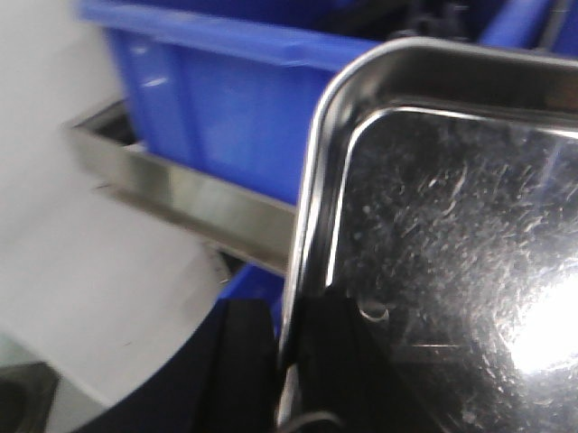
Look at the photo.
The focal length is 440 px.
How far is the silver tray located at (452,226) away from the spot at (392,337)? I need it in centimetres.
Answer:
about 4 centimetres
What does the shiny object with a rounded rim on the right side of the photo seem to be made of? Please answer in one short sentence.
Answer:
It seems to be made of metal.
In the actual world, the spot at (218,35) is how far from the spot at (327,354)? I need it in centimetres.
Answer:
about 27 centimetres
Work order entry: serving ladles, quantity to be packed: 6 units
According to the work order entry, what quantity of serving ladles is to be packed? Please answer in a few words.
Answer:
6 units
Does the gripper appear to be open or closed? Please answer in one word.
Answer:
Closed
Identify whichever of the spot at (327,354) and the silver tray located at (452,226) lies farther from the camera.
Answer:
the silver tray located at (452,226)
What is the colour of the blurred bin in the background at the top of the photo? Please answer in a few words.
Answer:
Bright blue
